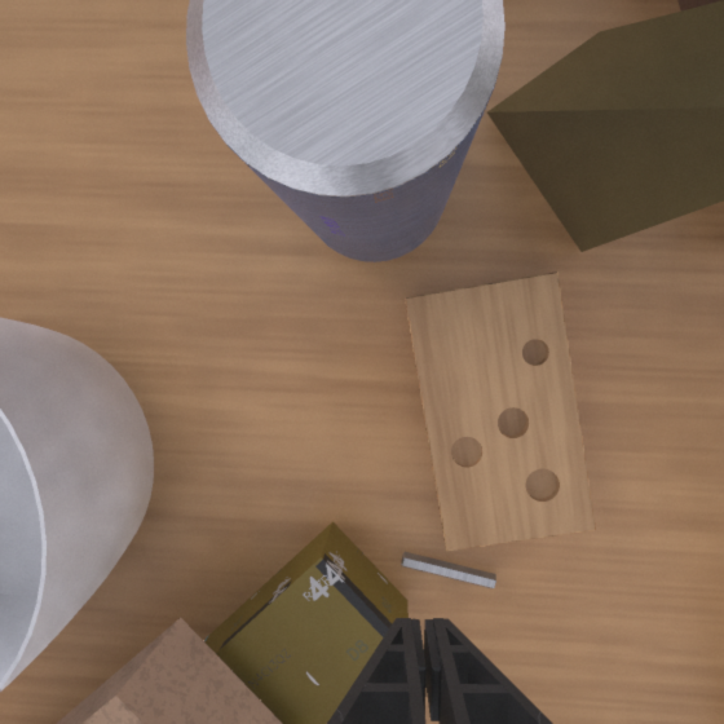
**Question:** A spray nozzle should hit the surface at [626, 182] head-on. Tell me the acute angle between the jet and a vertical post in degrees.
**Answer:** 90

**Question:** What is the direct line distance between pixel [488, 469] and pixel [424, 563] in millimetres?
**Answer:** 44

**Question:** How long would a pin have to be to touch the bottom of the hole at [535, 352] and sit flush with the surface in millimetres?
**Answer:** 5

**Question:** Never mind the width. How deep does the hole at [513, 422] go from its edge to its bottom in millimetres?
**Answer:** 6

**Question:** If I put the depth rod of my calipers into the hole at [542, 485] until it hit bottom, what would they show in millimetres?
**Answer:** 4

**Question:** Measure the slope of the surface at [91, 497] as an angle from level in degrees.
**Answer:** 88

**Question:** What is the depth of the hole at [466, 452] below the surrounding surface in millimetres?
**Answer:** 3

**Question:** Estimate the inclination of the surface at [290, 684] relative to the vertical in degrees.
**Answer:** 90

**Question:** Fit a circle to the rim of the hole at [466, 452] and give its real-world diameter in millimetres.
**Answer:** 11

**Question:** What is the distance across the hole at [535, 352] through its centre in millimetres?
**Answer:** 10

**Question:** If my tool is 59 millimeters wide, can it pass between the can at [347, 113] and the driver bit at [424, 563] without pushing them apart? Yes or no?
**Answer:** yes

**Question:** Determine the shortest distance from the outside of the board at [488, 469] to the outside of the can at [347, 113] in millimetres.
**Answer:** 15

